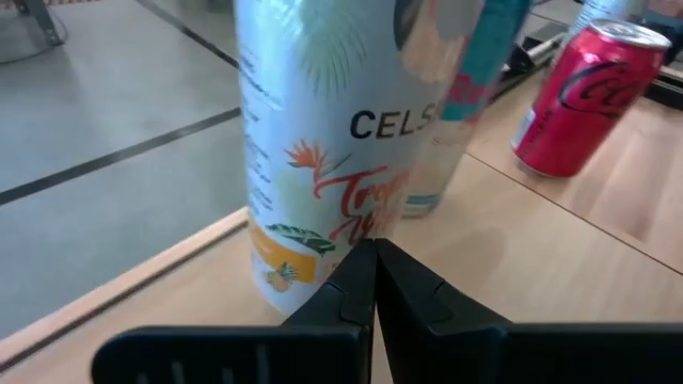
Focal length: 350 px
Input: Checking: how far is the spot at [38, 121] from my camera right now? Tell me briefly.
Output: Somewhere near 163.0 centimetres.
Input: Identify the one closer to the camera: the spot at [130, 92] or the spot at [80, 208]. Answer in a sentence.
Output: The spot at [80, 208] is nearer.
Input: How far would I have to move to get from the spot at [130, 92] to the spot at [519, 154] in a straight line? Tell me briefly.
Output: Just about 214.4 centimetres.
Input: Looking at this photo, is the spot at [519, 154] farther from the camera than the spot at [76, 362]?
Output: yes
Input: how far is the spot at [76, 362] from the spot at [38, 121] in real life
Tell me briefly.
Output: Close to 207.0 centimetres.
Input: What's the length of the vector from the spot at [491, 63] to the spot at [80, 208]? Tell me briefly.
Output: Estimated: 157.4 centimetres.
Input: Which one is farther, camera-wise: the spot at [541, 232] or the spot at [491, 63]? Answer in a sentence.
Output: The spot at [541, 232] is the farther one.
